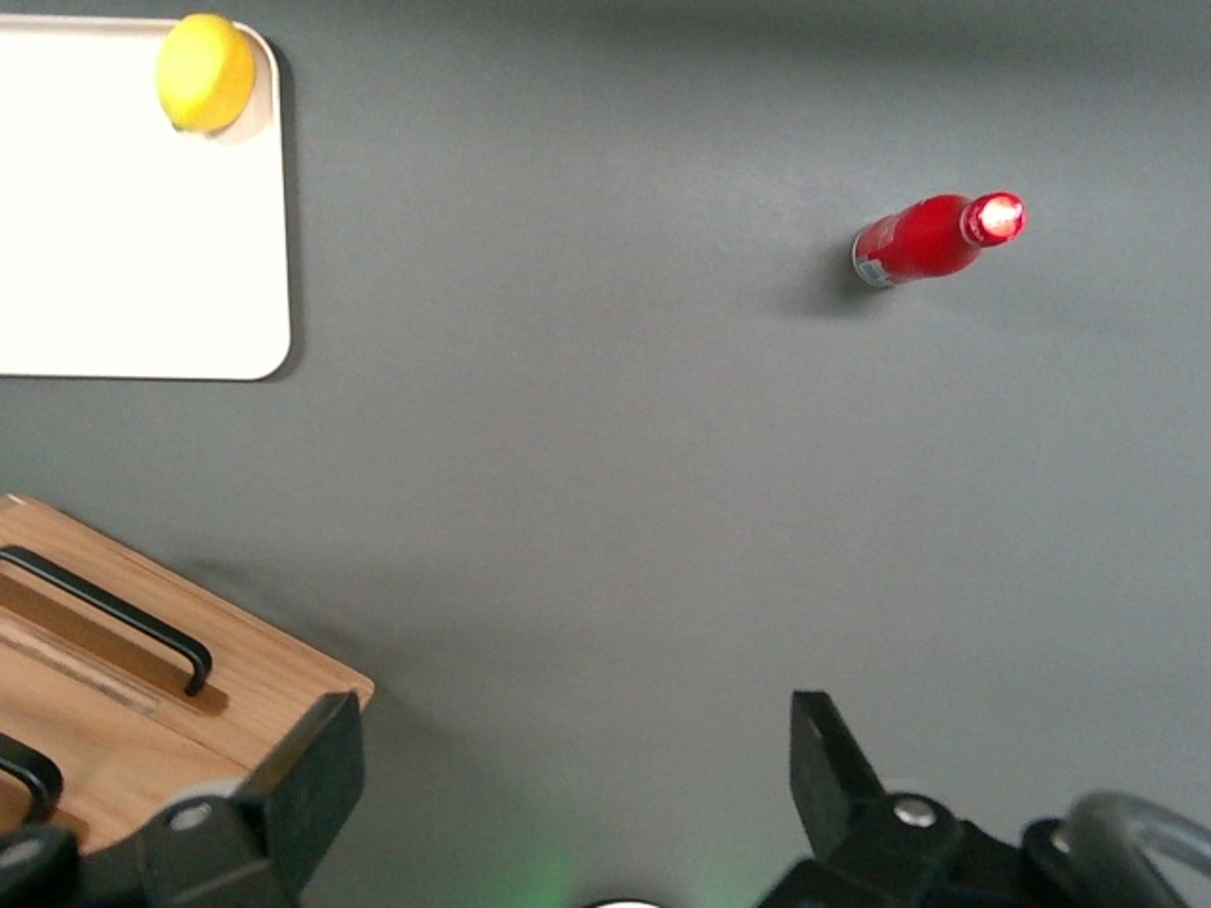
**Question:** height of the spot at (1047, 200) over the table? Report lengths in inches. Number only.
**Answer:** 0.0

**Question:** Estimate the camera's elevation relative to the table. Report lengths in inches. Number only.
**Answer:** 22.1

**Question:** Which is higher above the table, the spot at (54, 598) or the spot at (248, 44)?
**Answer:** spot at (54, 598)

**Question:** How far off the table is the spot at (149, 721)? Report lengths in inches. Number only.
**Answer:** 6.6

